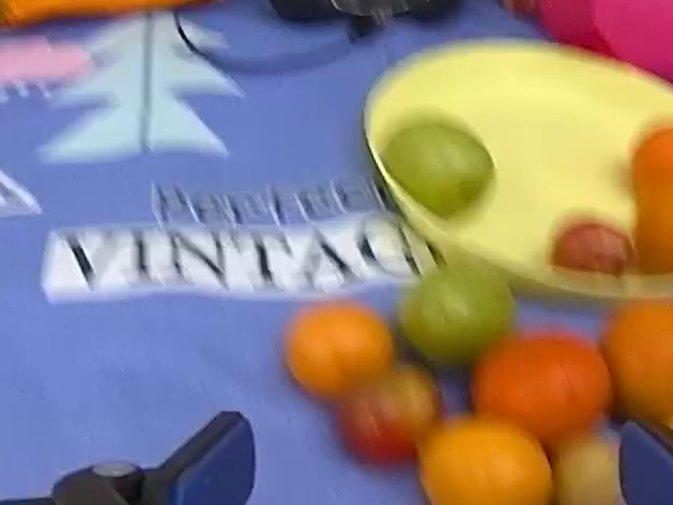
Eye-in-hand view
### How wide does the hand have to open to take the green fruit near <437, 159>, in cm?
It's about 4.3 centimeters across.

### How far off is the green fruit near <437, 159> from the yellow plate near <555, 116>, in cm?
Best guess: 12.0 centimeters.

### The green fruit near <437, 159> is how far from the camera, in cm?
Depth: 31.1 centimeters.

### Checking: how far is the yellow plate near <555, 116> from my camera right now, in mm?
The depth is 409 millimeters.

